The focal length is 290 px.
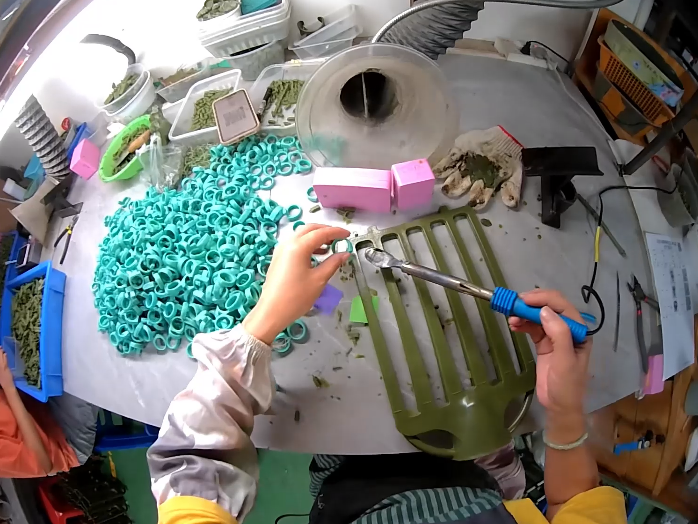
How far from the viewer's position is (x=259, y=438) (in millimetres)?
357

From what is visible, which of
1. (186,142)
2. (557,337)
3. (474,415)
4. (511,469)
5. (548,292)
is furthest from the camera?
(186,142)

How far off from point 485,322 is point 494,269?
8.0cm

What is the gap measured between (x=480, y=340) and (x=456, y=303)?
0.062 m

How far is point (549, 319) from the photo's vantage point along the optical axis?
0.215 meters

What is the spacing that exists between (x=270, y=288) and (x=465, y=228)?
0.300 m

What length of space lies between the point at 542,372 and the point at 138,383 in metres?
0.640

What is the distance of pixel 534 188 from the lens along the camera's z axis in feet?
1.402

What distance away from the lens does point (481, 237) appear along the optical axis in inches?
15.45

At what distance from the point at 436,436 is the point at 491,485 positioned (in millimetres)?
224

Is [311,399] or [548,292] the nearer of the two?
[548,292]

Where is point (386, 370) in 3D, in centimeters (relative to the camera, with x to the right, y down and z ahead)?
(4.9, 13.5, 34.3)

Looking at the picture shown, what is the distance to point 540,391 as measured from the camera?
238 millimetres

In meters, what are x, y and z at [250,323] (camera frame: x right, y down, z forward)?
(-0.104, 0.065, 0.288)

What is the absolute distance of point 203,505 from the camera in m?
0.178

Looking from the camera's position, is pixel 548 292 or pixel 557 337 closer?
pixel 557 337

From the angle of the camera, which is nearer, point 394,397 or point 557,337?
point 557,337

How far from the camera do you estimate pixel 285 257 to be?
310 mm

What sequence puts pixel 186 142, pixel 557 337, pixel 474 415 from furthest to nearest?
1. pixel 186 142
2. pixel 474 415
3. pixel 557 337

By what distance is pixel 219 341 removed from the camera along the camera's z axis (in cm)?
27.3

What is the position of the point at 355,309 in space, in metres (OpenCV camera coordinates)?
(0.009, 0.065, 0.393)

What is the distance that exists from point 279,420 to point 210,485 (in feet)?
0.537

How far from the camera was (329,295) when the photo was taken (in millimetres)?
410
